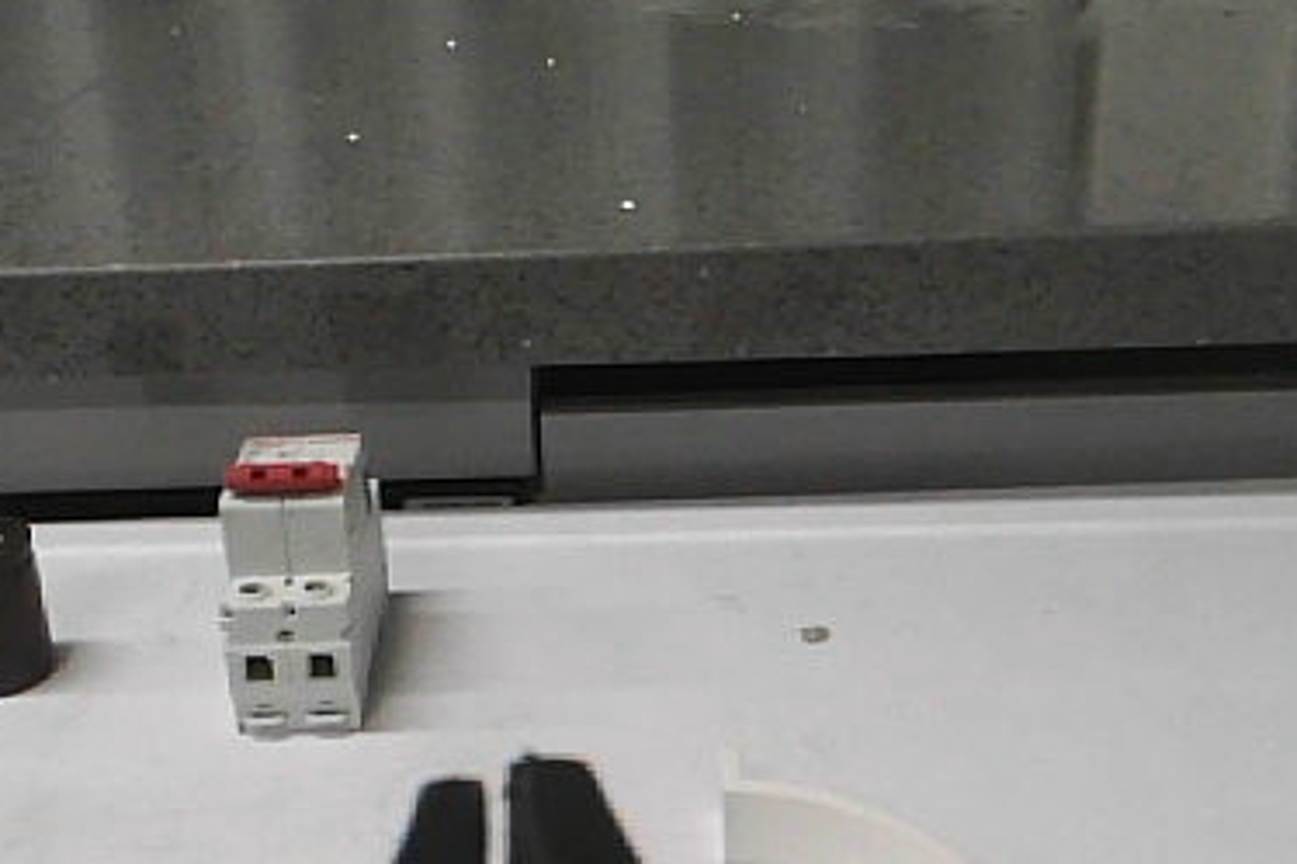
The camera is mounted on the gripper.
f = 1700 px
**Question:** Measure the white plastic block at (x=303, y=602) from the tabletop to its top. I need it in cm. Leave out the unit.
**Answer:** 7.1

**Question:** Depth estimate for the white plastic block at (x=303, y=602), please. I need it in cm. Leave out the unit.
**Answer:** 46.1

